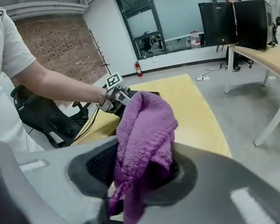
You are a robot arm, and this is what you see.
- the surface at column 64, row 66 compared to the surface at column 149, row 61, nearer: The surface at column 64, row 66
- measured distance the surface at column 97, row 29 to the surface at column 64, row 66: 5 ft
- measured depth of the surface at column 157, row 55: 7 ft
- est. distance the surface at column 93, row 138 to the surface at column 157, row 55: 9 ft
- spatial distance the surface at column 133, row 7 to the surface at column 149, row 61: 5 ft
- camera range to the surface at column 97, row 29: 6 ft
